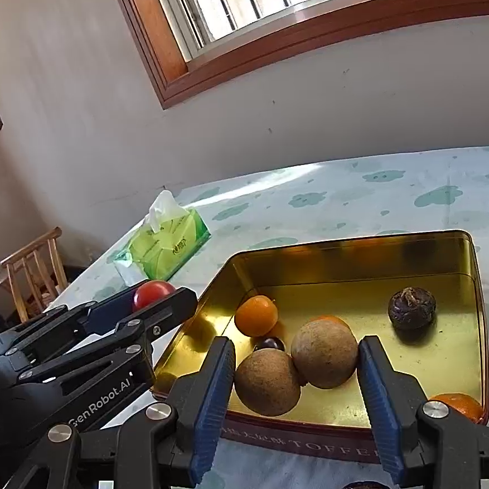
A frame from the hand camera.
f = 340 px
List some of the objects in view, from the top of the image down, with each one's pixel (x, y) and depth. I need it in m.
1. green tissue pack: [170, 233], 0.478 m
2. wooden chair: [28, 260], 1.095 m
3. dark dried fruit: [412, 308], 0.246 m
4. small orange fruit: [258, 315], 0.297 m
5. small orange fruit: [464, 403], 0.157 m

